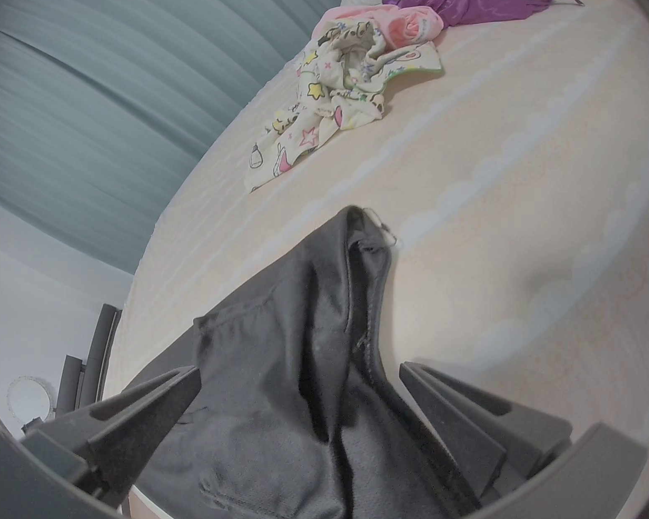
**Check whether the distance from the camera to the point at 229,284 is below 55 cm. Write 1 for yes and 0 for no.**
1

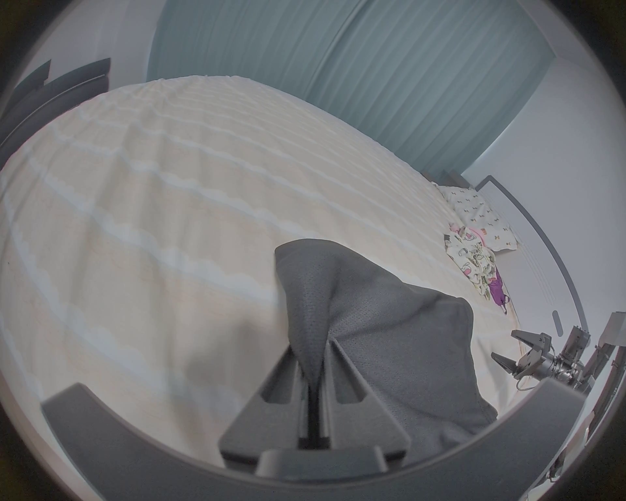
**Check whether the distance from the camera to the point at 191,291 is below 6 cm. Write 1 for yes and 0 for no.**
0

